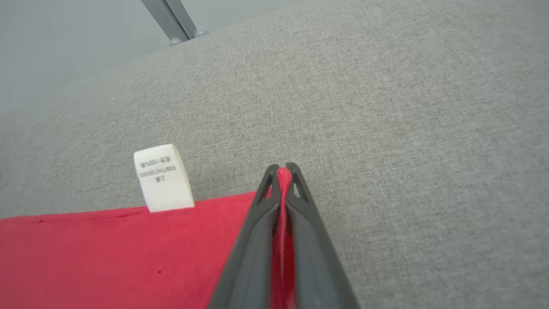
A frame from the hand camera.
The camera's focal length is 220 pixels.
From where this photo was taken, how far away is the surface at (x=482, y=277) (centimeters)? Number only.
8.9
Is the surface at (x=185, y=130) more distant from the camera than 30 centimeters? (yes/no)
no
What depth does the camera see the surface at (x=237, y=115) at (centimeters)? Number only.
16.4
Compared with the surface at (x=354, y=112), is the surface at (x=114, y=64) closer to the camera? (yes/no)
no
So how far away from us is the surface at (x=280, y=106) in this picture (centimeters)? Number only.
15.9
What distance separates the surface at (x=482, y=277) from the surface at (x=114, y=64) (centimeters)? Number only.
76.6
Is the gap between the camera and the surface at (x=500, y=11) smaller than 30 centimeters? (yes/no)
yes
